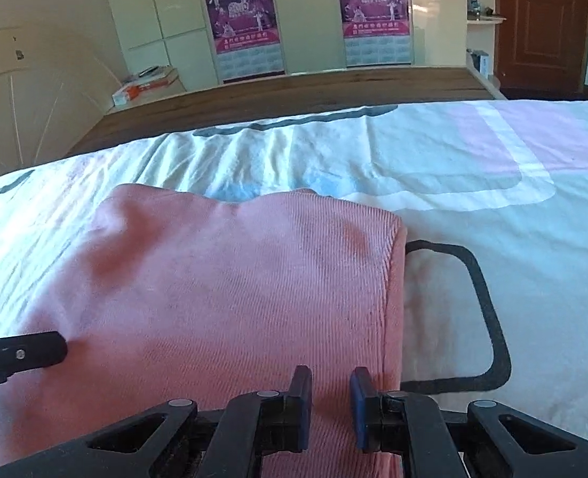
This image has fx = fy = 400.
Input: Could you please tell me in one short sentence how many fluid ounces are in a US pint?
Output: There are 16 US fluid ounces in a US pint.
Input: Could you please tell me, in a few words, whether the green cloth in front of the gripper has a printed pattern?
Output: The cloth is pink, and plain.
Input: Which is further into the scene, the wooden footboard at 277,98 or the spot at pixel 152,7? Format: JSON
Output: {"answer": "spot at pixel 152,7"}
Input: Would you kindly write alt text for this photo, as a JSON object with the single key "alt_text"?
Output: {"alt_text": "A black gripper in front of a pink cloth lying on a light blue patterned sheet, with a wooden board and purple posters behind."}
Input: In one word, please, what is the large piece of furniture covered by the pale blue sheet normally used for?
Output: Sleeping
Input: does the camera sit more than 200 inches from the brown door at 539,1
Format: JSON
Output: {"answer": false}
